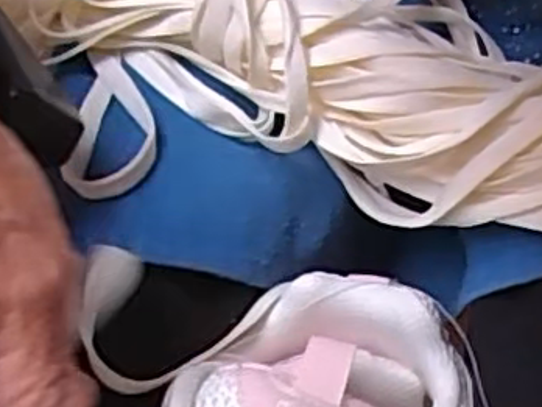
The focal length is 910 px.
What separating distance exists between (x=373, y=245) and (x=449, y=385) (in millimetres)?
112

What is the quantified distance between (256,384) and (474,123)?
4.40 inches

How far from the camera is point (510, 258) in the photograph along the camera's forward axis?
336 mm

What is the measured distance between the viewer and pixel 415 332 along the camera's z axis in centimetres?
32.7

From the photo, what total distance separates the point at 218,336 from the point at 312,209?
5.8 centimetres

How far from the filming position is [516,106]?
31.3cm

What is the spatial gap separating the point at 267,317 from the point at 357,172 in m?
0.062

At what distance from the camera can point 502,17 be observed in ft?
1.155

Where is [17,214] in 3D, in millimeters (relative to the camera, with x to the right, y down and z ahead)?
(-59, 2, 236)

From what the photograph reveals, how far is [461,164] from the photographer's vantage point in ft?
1.055

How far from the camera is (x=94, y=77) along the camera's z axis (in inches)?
14.22

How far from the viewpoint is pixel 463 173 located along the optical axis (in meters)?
0.321

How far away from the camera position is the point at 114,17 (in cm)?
35.4

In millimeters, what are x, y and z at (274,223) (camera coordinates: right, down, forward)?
(3, 7, 342)

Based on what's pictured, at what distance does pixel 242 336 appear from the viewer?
33.5 centimetres

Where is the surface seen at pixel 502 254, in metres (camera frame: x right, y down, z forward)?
(0.088, 0.020, 0.341)

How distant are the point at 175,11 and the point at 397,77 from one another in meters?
0.088
